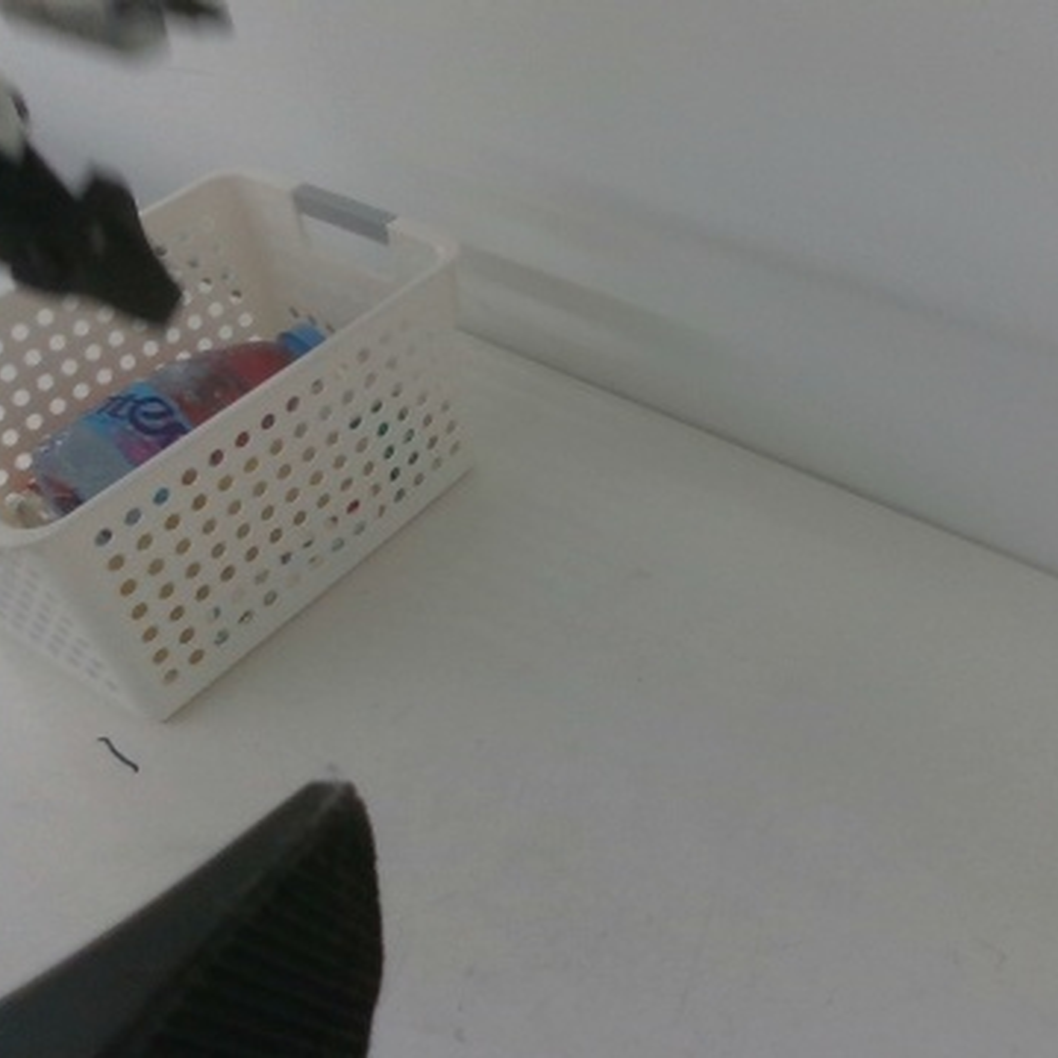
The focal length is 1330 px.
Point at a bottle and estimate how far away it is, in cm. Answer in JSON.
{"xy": [163, 407], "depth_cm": 65.4}
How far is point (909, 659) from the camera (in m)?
0.667
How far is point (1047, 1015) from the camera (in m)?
0.529
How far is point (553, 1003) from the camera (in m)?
0.544
